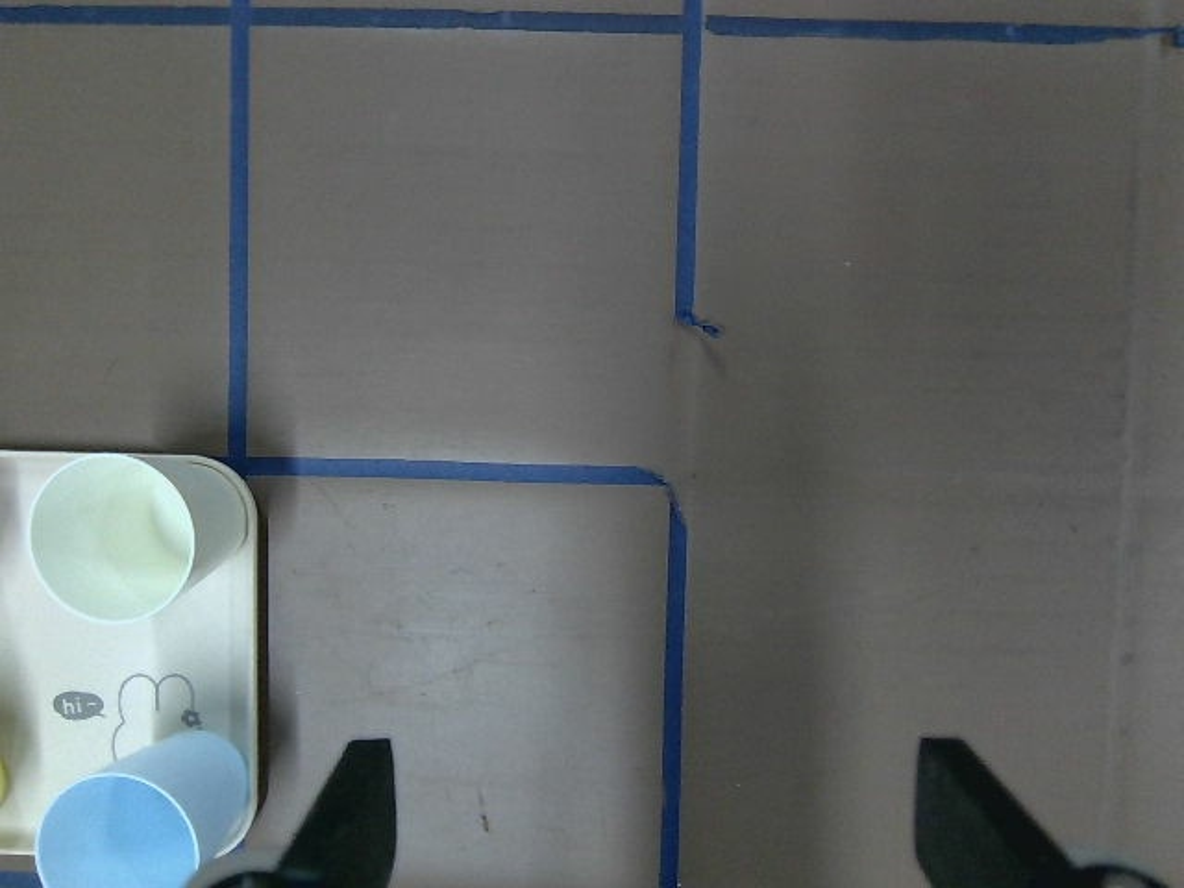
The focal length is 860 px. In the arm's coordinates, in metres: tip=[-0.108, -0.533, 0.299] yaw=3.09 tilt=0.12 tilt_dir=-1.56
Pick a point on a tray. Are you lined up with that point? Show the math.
Tray: pixel (93, 692)
Where the gripper would land: (629, 554)
Gap right in the image ≈ -0.300 m
Gap up in the image ≈ -0.073 m
Image right, in the arm's axes = (cos(yaw), sin(yaw)) = (cos(3.09), sin(3.09)) = (-0.999, 0.052)
Image up, in the arm's axes = (-sin(yaw), cos(yaw)) = (-0.052, -0.999)
Move = gap right × image right + gap up × image up = -0.300 × (-0.999, 0.052) + (-0.073) × (-0.052, -0.999) = (0.303, 0.057) m
Goal = tip + move = (-0.108, -0.533) + (0.303, 0.057) = (0.195, -0.476) m
Length of the move = √(0.303² + 0.057²) = 0.308 m
Lined up (within 0.02 m)? 0.308 ≥ 0.02, so no
